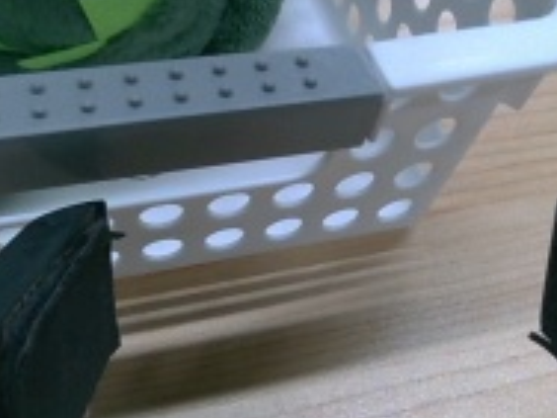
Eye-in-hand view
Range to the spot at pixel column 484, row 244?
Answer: 17.4 centimetres.
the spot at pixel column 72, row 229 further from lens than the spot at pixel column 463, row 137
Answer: No.
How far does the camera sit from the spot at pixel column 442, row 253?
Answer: 17.1 centimetres.
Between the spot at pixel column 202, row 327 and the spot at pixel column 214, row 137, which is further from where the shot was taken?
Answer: The spot at pixel column 202, row 327.
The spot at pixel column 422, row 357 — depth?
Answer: 15.3 centimetres.
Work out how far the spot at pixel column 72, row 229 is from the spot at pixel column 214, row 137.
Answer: 2.4 centimetres.
